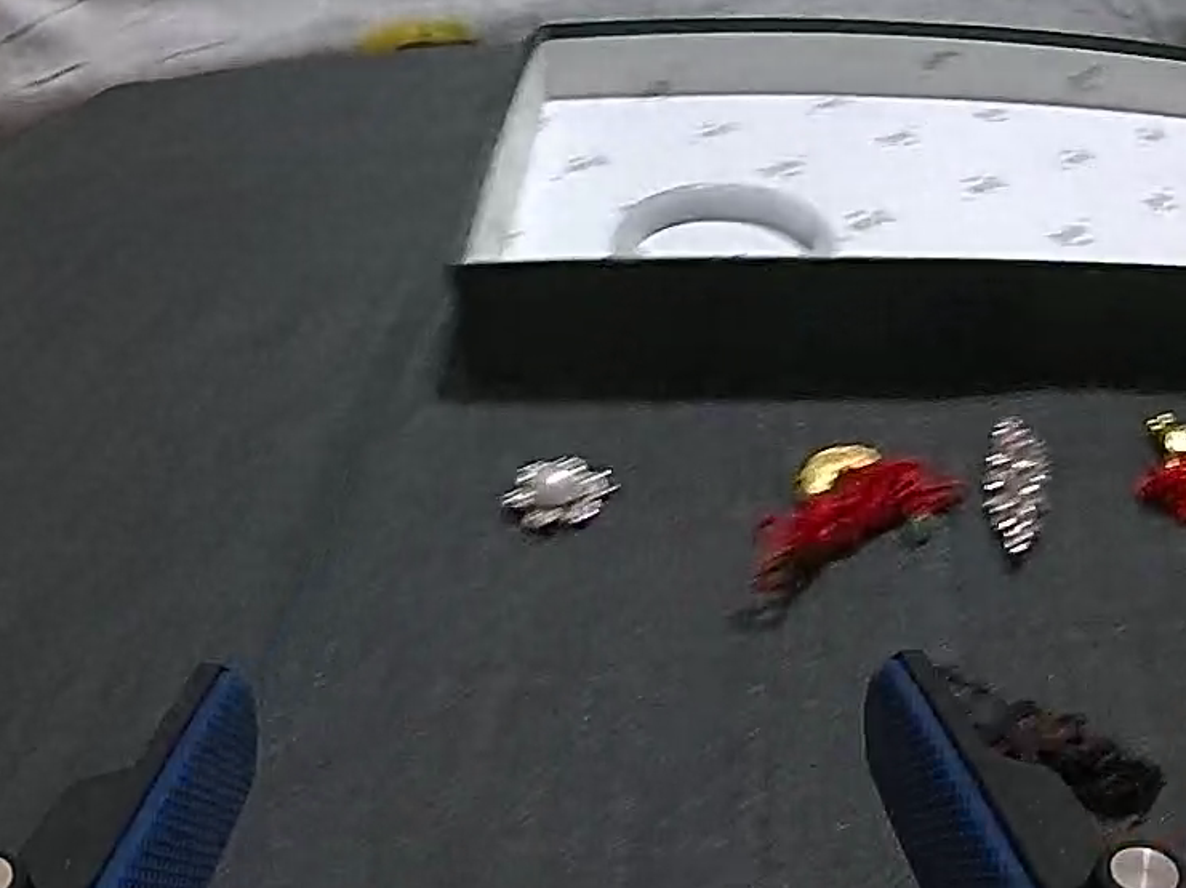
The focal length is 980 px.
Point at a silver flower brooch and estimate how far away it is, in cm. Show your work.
Pixel: (559, 493)
Edges: (501, 504), (615, 486)
Size in pixels = sqrt((615 - 501)^2 + (504 - 486)^2) = 115 px
Actual size ≈ 2.6 cm
Depth = focal length * actual size / size in pixels = 980 * 2.6 / 115 = 22.2 cm
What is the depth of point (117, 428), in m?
0.259
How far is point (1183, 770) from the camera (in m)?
0.150
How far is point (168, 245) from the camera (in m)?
0.352
